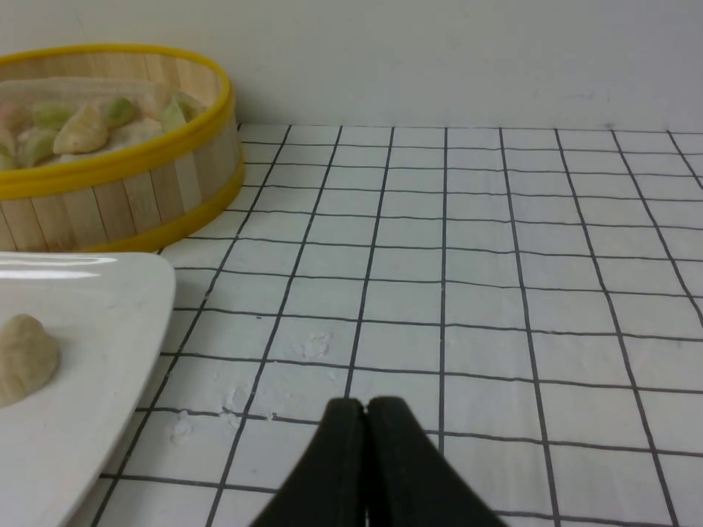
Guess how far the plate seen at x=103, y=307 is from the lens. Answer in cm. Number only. 38.6
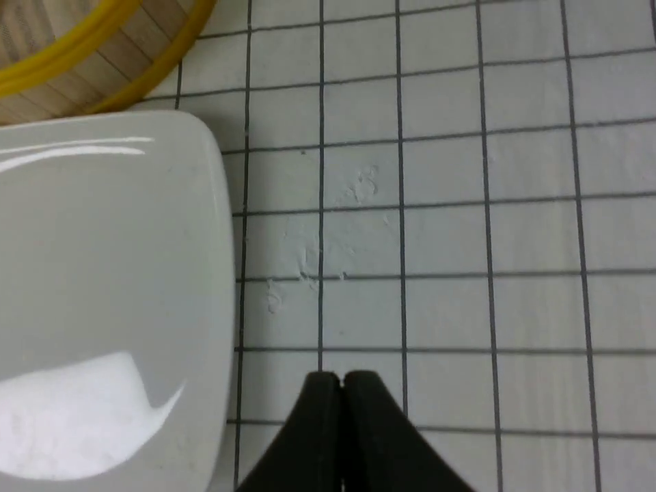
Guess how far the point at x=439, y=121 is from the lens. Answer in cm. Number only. 38.1
